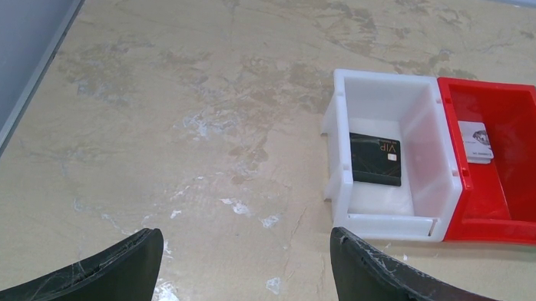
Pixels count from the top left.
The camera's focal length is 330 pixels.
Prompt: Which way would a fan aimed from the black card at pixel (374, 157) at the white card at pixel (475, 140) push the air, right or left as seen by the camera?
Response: right

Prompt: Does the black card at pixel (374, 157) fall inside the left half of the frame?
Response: no

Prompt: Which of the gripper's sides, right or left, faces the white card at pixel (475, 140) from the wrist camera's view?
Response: right

